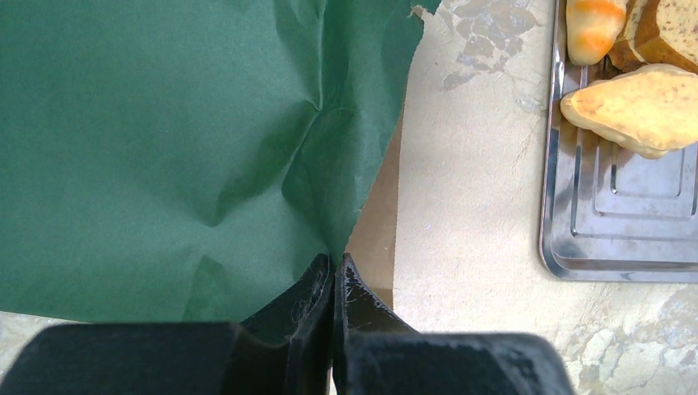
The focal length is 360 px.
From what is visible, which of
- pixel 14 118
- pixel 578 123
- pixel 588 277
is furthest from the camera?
pixel 588 277

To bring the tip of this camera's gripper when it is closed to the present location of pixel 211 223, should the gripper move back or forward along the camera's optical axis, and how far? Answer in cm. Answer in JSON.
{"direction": "forward", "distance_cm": 13.8}

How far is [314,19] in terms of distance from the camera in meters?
0.281

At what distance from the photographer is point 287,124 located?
287 mm

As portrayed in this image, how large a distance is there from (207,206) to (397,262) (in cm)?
16.7

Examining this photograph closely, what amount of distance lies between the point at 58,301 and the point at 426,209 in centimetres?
30.1

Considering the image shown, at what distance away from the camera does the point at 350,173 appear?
144 millimetres

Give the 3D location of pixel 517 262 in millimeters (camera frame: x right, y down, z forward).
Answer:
(156, 58, 337)

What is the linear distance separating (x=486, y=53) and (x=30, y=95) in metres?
0.370

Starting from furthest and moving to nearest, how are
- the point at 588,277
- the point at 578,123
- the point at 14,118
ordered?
1. the point at 588,277
2. the point at 578,123
3. the point at 14,118

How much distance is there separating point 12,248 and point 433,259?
1.072 ft

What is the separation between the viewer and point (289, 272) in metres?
0.296

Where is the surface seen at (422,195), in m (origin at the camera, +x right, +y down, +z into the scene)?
(0.061, -0.005, 0.316)

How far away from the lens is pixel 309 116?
287 millimetres

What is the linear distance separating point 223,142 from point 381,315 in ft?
0.787

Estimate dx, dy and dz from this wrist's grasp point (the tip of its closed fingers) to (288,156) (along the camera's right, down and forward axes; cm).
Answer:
(-4.6, -6.0, 14.1)

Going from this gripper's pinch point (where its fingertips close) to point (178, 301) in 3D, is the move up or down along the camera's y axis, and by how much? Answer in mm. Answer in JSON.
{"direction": "down", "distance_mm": 57}

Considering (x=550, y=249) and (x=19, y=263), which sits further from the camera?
(x=550, y=249)

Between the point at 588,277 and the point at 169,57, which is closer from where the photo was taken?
the point at 169,57

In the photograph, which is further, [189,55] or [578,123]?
[578,123]

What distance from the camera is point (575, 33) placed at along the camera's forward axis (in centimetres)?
31.4

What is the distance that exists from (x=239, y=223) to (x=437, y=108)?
19.8 cm

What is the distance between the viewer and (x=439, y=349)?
1.25 inches

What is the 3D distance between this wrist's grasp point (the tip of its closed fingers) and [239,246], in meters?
0.168

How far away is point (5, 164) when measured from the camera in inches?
10.00

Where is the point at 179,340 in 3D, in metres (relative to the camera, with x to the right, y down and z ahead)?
(-0.016, 0.013, 0.032)

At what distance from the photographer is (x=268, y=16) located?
282mm
